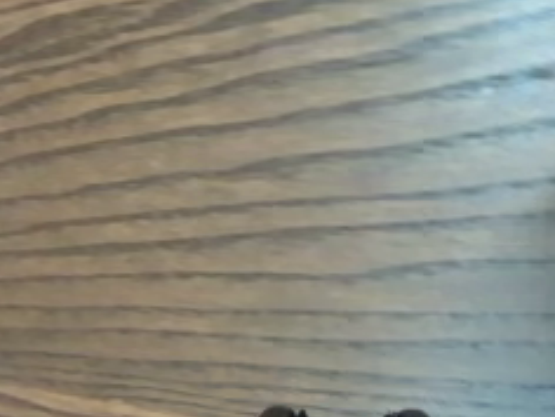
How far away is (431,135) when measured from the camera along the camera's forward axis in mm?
167

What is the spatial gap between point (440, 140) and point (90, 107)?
4.00 inches

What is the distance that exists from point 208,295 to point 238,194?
0.109ft

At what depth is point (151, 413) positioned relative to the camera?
0.794ft

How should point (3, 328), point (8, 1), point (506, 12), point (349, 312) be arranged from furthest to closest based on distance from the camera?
point (3, 328) > point (8, 1) > point (349, 312) > point (506, 12)

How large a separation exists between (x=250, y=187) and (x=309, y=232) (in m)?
0.019

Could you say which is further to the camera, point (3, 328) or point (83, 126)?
point (3, 328)

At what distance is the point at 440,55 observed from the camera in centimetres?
16.0

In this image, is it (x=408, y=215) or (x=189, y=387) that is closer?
(x=408, y=215)

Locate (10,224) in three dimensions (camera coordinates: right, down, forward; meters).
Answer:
(-0.083, 0.005, 0.248)

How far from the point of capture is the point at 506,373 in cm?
17.6

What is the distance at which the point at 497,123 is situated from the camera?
0.521 ft

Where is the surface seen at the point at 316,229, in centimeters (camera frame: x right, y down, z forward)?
(1.0, 0.5, 19.1)

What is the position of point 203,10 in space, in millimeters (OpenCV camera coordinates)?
(-18, -49, 188)

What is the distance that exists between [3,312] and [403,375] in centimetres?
14.2

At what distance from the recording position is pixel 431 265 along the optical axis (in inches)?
6.98

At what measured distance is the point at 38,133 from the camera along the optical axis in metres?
0.229

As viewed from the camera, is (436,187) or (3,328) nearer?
(436,187)

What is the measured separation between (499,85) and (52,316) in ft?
0.534

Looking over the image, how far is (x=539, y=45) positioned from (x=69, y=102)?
0.432 feet

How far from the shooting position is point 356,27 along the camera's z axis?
0.168 metres

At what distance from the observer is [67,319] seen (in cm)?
24.9

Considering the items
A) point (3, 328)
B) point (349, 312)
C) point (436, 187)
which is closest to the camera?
point (436, 187)
